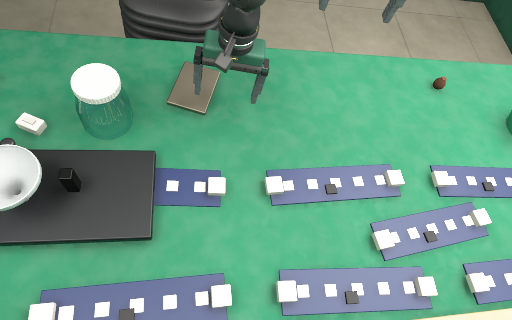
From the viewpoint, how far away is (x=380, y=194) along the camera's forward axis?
2.541 feet

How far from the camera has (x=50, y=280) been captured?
587mm

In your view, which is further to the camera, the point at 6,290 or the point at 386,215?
the point at 386,215

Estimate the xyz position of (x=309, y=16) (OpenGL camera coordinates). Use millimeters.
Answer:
(325, 873, -2137)

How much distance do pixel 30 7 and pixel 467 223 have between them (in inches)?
82.96

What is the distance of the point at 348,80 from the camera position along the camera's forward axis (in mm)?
923

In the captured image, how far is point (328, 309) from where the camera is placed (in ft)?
2.106

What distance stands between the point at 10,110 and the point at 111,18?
1.328 m

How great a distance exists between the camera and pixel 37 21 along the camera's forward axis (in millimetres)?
1749

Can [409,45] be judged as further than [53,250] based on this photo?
Yes

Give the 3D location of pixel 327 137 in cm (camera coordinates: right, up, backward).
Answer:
(16.8, 5.3, -82.6)

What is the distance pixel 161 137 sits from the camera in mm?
747

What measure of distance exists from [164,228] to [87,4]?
66.61 inches

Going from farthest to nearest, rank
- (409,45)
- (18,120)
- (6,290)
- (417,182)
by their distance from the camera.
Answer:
(409,45), (417,182), (18,120), (6,290)

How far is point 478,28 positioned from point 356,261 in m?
2.413

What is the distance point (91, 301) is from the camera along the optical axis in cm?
57.9

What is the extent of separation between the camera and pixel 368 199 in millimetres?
769

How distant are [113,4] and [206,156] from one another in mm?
1564

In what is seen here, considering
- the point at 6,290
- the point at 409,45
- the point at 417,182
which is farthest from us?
the point at 409,45

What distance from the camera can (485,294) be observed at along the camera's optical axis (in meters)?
0.711

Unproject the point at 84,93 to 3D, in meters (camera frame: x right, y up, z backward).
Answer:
(-0.299, 0.116, -0.613)

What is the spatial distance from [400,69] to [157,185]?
28.63 inches

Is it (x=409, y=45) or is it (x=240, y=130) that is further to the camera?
(x=409, y=45)
